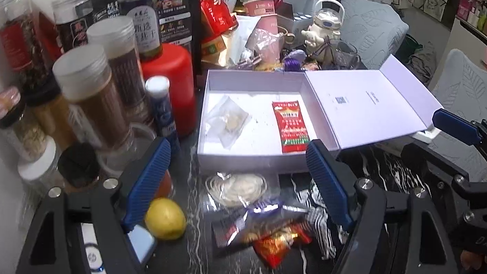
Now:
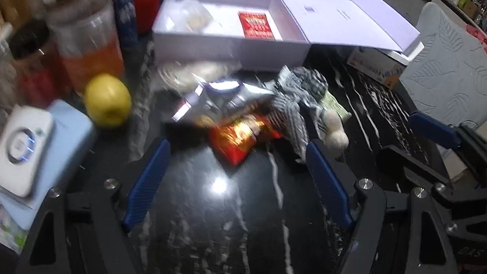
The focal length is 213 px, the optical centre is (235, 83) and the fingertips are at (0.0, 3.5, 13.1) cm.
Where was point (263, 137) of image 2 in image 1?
[297, 243]
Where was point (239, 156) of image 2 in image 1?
[277, 261]
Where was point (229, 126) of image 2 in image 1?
[270, 239]
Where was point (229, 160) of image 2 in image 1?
[270, 263]
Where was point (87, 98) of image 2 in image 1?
[147, 220]
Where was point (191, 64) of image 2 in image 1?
[233, 179]
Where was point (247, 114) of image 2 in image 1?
[285, 227]
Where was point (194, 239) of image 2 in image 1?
out of view
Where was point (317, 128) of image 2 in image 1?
[340, 237]
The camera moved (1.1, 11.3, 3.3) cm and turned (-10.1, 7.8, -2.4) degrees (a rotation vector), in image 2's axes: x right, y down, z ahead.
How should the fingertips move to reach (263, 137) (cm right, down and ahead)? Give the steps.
Same point in image 1: (297, 243)
Lens distortion: too large to triangulate
Estimated depth ≈ 21.6 cm
Right of the camera ≈ 2.9 cm
Down from the camera ≈ 5.7 cm
Offset = (right, down, depth) - fingertips = (2.9, 5.7, 21.6) - (0.0, 3.5, 13.1) = (2.9, 2.2, 8.5) cm
If I closed now, would that point be between the fingertips? no
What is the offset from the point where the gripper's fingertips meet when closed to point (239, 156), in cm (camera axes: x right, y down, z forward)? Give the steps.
Same point in image 1: (277, 261)
Lens distortion: too large to triangulate
Estimated depth ≈ 19.4 cm
Right of the camera ≈ 0.3 cm
Down from the camera ≈ 7.0 cm
Offset = (right, down, depth) - fingertips = (0.3, 7.0, 19.4) - (0.0, 3.5, 13.1) = (0.3, 3.5, 6.3) cm
If I closed now, would that point be between the fingertips? no
